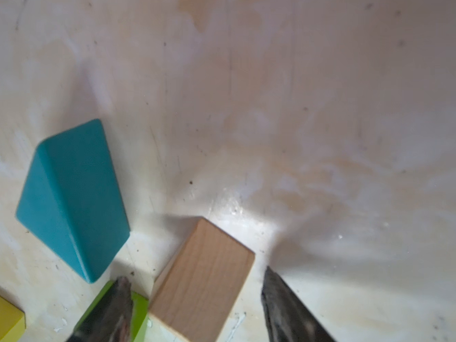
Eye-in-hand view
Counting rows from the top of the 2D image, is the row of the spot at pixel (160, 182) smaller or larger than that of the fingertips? smaller
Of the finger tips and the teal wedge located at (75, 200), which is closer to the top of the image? the teal wedge located at (75, 200)
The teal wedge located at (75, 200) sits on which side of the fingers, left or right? left
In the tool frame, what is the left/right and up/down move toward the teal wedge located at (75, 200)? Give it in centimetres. 4.5 cm left; 3.7 cm up
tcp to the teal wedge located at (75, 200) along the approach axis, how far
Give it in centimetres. around 0.5 cm
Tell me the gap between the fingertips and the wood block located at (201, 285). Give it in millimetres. around 13 mm
